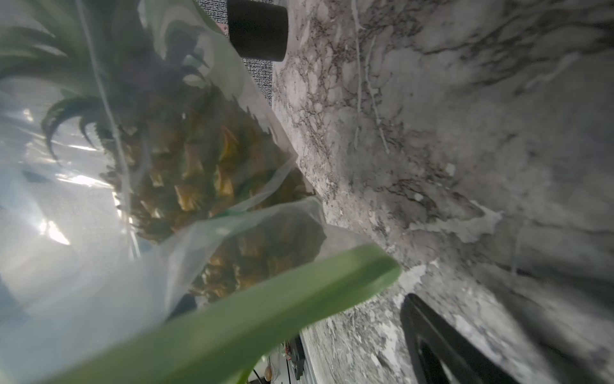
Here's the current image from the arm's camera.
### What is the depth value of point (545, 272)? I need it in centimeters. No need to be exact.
7 cm

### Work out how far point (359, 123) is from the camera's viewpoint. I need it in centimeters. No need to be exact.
18 cm

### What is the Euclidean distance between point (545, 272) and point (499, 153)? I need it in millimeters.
42 mm

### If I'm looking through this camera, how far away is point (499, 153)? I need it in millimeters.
84 mm

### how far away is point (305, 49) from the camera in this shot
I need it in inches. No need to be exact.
12 in

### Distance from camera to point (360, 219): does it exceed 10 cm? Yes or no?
yes

